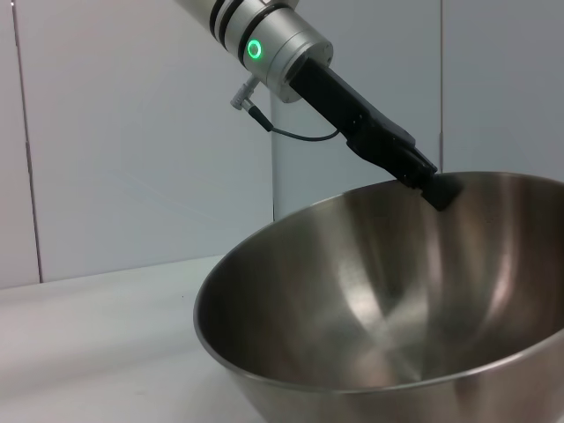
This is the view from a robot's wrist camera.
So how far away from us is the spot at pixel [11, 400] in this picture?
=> roughly 41.6 centimeters
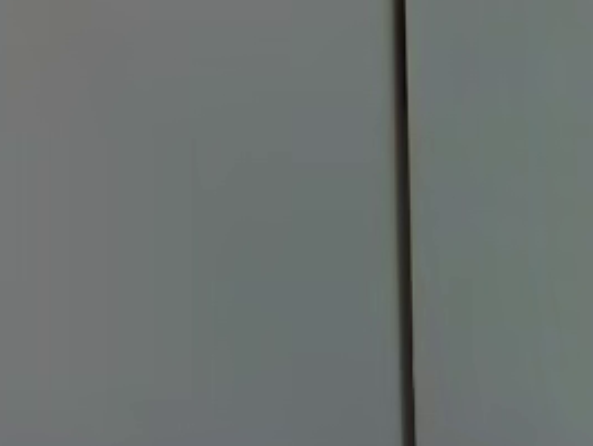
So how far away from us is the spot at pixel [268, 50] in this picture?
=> roughly 43.0 centimeters
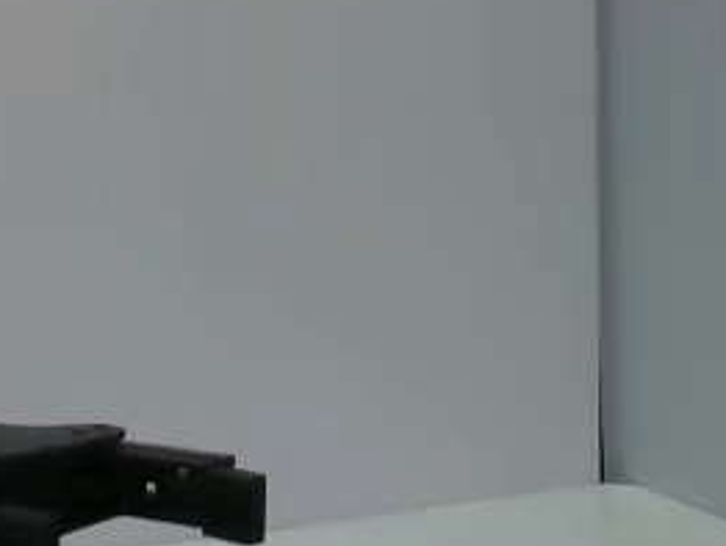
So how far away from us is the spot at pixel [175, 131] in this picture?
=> roughly 91.3 centimeters
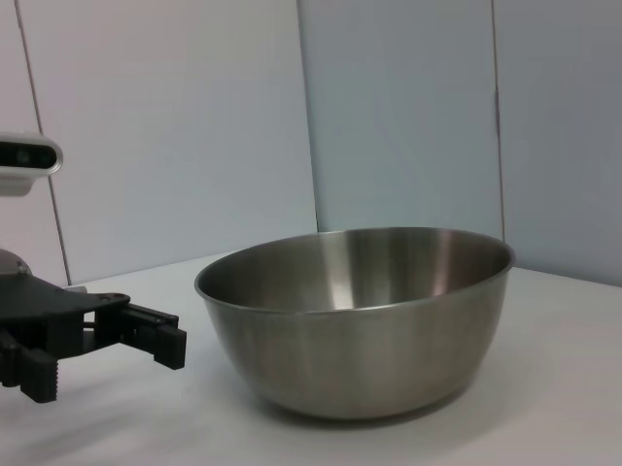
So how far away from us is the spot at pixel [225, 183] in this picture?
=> roughly 90.3 centimeters
